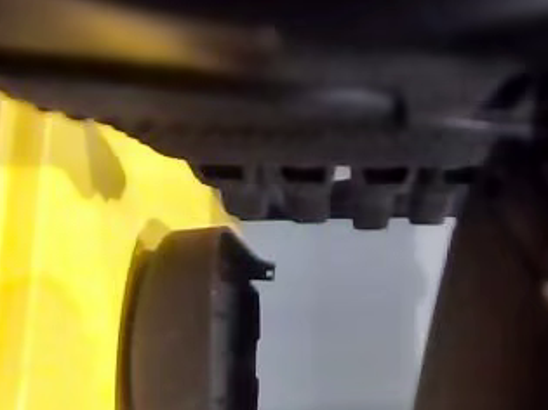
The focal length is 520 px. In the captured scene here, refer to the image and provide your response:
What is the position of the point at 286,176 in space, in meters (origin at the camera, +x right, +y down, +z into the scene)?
(0.002, -0.005, 0.096)

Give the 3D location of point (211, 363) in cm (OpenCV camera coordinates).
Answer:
(-3.0, 7.7, 24.9)

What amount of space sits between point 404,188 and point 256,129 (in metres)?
0.04

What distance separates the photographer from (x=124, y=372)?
25.9 centimetres

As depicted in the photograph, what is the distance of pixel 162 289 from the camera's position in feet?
0.88

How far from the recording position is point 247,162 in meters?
0.08

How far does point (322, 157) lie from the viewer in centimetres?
7.5

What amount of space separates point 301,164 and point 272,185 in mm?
21

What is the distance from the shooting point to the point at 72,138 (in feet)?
0.71

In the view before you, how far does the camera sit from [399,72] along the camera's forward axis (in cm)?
4.9

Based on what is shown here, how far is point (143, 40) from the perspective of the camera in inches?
2.00

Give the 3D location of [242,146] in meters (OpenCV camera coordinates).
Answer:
(-0.004, -0.008, 0.073)

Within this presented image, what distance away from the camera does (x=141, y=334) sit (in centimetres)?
25.9

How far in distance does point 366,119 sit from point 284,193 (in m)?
0.05

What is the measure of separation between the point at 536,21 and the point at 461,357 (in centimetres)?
3.5

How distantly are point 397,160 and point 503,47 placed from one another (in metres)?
0.03

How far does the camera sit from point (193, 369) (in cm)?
25.0
